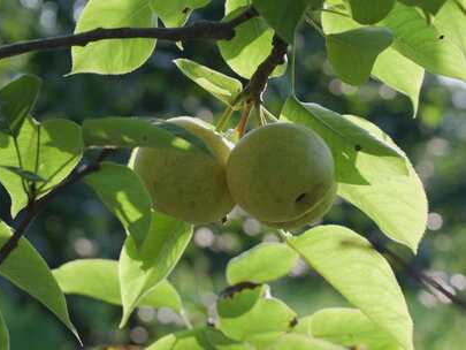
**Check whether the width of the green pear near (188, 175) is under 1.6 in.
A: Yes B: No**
B

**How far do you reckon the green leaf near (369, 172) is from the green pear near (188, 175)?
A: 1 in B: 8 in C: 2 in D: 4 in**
D

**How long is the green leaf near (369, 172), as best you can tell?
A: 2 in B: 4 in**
B

